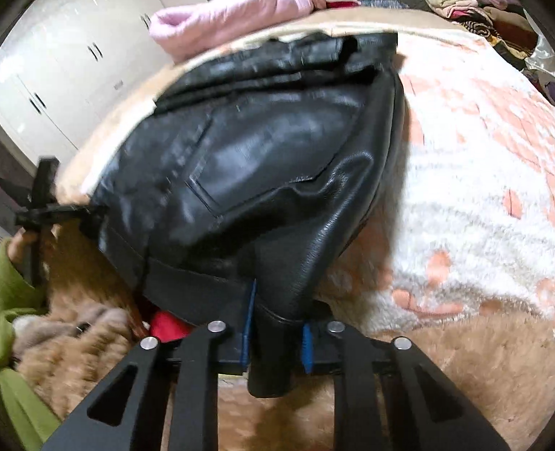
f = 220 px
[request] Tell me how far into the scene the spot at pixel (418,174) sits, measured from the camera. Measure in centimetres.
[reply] Approximately 13.8 cm.
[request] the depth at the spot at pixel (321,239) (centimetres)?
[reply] I'd estimate 9.5 cm.
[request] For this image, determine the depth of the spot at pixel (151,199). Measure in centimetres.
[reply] The camera is 22.4 cm from the spot at pixel (151,199).
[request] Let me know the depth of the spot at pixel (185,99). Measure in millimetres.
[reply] It's roughly 316 mm from the lens.
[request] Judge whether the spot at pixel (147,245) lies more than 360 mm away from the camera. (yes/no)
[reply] No
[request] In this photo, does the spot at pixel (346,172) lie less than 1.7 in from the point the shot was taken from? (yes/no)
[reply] No
